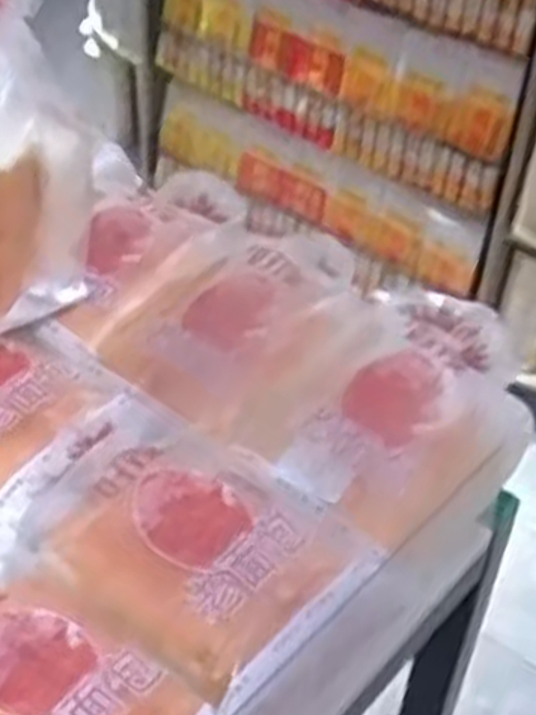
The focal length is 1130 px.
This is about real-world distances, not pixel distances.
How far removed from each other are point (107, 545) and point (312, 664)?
0.145 metres

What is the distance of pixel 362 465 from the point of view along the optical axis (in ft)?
2.481

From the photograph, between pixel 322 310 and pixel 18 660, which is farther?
pixel 322 310

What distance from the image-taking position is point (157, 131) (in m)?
2.343

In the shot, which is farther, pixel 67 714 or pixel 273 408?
pixel 273 408

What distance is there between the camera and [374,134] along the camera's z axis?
1974 mm

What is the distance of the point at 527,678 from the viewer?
1.706 meters

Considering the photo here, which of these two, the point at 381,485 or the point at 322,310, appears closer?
the point at 381,485

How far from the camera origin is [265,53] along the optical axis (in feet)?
6.642

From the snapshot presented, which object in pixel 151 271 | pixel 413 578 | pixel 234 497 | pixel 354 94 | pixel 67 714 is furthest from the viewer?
pixel 354 94

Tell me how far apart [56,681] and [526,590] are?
1.328 m

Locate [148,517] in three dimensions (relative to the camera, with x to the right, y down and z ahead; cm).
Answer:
(-7.3, 9.7, 68.7)

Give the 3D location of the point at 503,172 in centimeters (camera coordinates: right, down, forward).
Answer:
(37.3, -29.5, 181.4)

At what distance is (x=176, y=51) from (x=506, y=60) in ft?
2.165

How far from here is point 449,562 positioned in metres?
0.837

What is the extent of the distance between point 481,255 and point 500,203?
125 millimetres

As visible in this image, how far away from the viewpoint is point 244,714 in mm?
650

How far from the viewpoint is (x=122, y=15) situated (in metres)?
2.200

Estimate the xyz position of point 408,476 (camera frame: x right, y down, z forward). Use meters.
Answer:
(0.091, 0.077, 0.746)

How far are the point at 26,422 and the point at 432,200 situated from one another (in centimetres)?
131.1

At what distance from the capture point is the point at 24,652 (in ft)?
2.071

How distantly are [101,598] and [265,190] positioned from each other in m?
1.575

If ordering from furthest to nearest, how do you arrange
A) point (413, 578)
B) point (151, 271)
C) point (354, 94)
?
point (354, 94) > point (151, 271) > point (413, 578)
